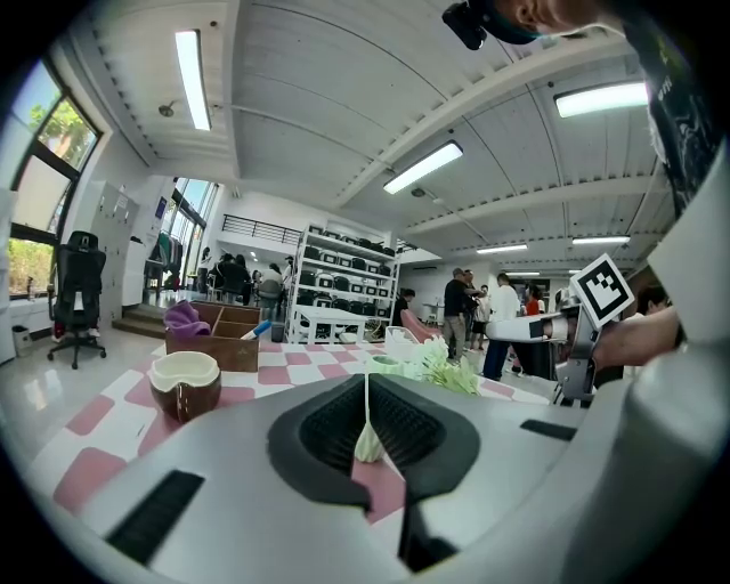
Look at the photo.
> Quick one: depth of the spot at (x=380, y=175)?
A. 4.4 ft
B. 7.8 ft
B
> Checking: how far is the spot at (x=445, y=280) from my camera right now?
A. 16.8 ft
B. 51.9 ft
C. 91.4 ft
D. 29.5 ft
A
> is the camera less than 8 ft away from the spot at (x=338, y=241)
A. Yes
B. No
B
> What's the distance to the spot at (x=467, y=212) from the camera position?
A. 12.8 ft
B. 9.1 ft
B
